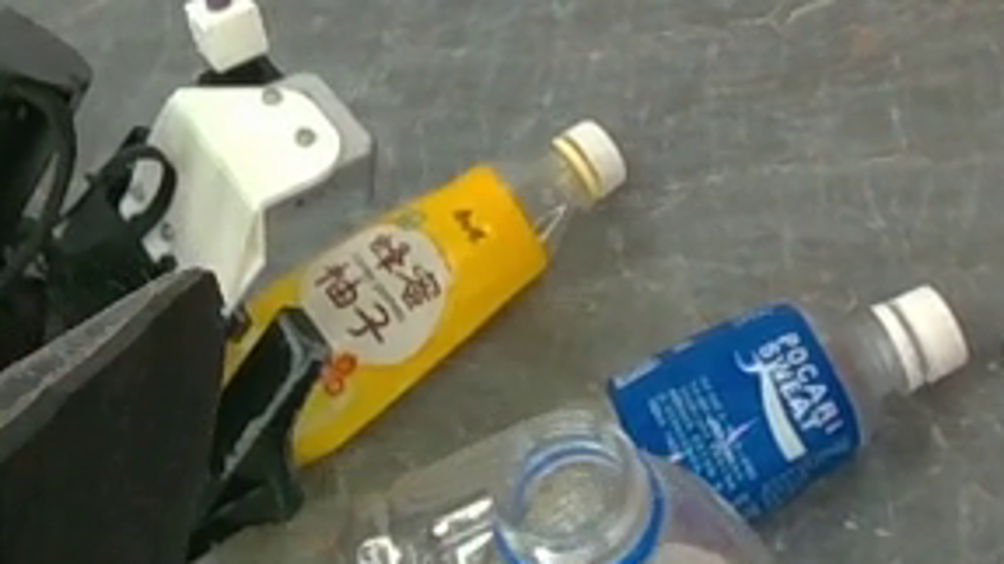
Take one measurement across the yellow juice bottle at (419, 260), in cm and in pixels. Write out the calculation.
Physical size ≈ 5.3 cm
Edge pixels: (385, 219), (474, 326)
Apparent size = sqrt((474 - 385)^2 + (326 - 219)^2) = 139 px
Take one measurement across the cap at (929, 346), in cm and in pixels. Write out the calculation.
Physical size ≈ 3.0 cm
Edge pixels: (903, 294), (944, 376)
Apparent size = sqrt((944 - 903)^2 + (376 - 294)^2) = 92 px
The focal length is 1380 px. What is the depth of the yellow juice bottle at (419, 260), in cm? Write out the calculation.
Depth = focal length * physical size / apparent size = 1380 * 5.3 / 139 = 52.6 cm
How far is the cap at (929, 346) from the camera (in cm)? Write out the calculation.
Depth = focal length * physical size / apparent size = 1380 * 3.0 / 92 = 45.0 cm
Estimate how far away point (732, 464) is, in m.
0.428
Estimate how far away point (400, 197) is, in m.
0.603
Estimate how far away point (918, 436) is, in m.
0.477
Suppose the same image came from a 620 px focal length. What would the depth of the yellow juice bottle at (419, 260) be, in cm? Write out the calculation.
Depth = focal length * physical size / apparent size = 620 * 5.3 / 139 = 23.6 cm
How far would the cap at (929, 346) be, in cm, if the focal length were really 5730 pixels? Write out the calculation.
Depth = focal length * physical size / apparent size = 5730 * 3.0 / 92 = 186.8 cm
